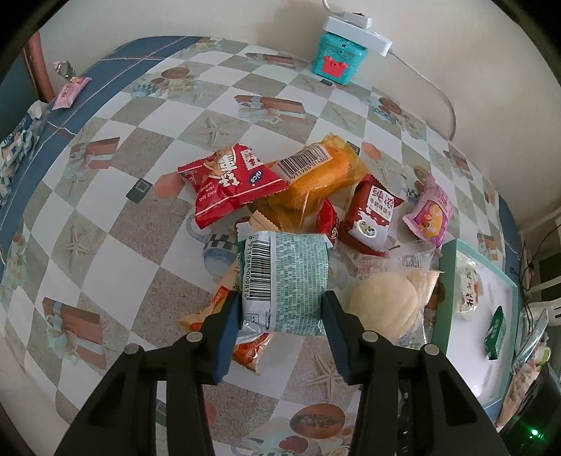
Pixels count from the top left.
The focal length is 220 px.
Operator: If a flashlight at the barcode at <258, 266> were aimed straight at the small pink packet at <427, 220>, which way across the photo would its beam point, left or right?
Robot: Right
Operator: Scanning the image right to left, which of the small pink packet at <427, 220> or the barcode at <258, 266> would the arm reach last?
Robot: The barcode
